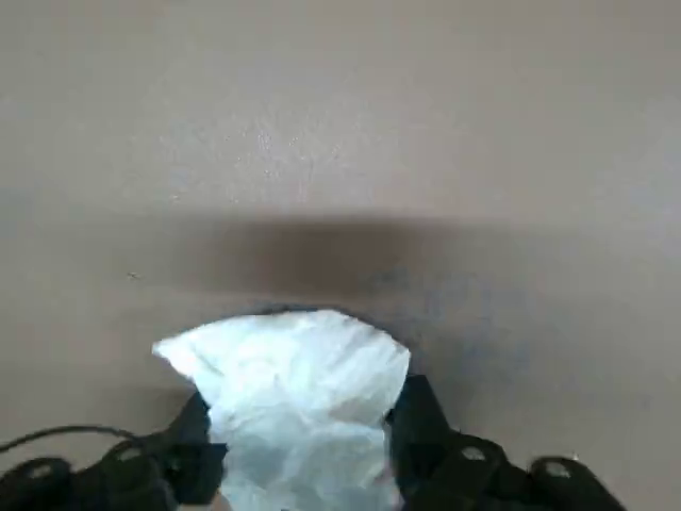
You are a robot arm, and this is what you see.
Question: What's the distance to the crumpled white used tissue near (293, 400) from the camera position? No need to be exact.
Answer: about 0.12 meters

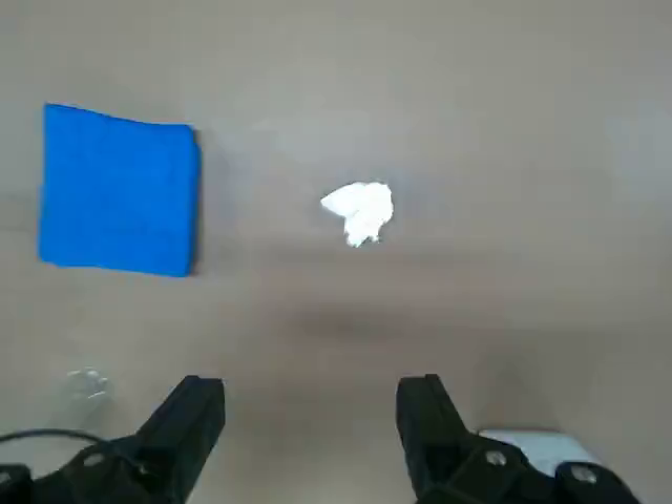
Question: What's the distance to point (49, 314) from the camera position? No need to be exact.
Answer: about 0.53 meters

